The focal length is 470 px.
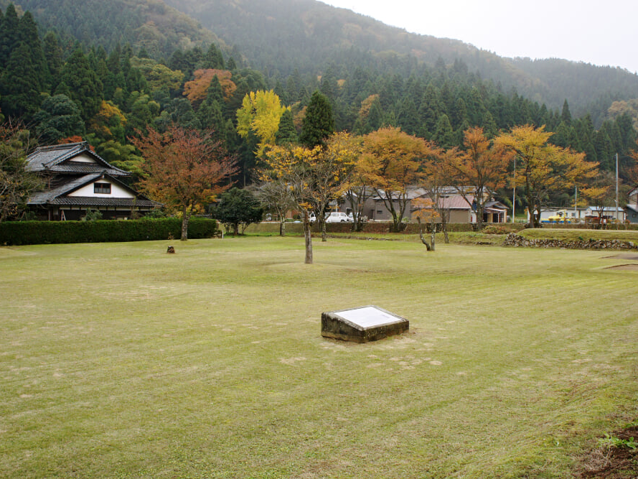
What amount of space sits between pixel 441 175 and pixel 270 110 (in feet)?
115

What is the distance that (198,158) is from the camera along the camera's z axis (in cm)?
3361

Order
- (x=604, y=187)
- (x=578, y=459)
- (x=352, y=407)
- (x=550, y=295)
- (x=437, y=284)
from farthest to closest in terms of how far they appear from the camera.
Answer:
(x=604, y=187) > (x=437, y=284) > (x=550, y=295) > (x=352, y=407) > (x=578, y=459)

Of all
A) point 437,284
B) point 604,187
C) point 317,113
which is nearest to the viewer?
point 437,284

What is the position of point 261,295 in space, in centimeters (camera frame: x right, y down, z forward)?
(-141, 137, 1153)

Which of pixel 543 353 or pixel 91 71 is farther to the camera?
pixel 91 71

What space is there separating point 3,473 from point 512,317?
315 inches

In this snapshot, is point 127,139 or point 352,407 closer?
point 352,407

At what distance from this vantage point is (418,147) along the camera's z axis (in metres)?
42.2

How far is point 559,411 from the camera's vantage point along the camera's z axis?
4156 mm

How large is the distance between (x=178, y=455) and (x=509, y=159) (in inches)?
1758

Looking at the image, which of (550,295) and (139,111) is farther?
(139,111)

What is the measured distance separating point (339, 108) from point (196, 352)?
72603 millimetres

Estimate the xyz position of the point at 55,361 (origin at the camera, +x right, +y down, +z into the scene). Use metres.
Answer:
(-3.37, 1.56, 6.02)

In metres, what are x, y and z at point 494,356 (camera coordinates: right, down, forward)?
(2.30, 1.53, 6.15)

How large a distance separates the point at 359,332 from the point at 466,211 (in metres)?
52.3

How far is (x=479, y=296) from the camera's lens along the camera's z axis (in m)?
11.2

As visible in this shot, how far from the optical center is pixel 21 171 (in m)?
27.0

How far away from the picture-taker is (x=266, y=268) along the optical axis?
16.9 metres

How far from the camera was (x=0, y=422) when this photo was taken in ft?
13.6

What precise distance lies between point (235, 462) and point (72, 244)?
2998 centimetres

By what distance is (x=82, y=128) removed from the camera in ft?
172

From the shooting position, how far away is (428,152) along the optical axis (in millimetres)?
43165
